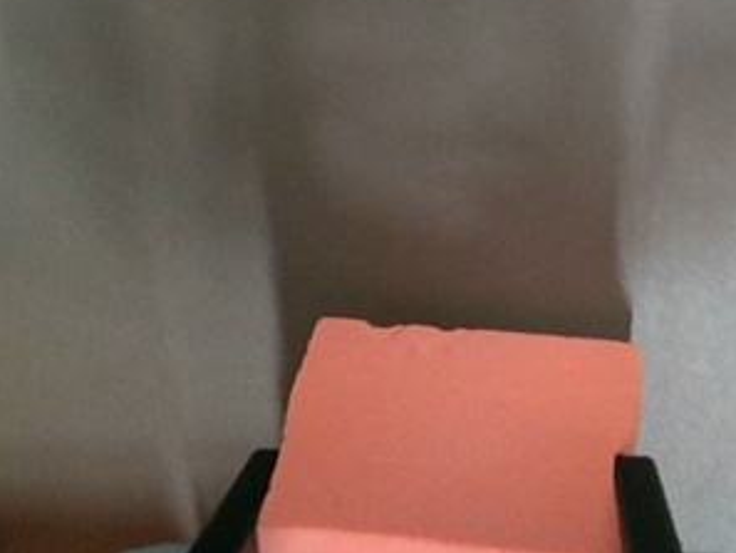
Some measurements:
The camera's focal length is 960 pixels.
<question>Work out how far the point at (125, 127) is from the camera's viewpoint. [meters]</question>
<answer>~0.192 meters</answer>
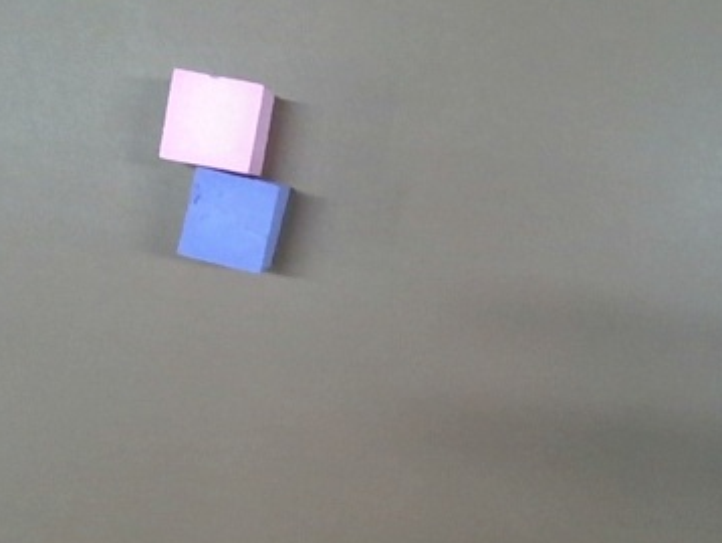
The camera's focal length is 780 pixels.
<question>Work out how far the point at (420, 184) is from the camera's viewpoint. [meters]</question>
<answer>~0.586 meters</answer>
